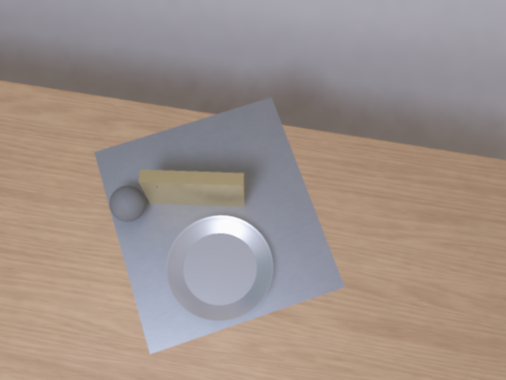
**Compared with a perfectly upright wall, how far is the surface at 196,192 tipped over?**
Approx. 0 degrees

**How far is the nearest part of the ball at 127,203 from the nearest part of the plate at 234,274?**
Approx. 76 millimetres

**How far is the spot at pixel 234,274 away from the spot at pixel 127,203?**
Approx. 231 millimetres

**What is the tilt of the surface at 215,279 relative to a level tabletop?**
Approx. 0 degrees

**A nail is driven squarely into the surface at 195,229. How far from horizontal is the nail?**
Approx. 66 degrees

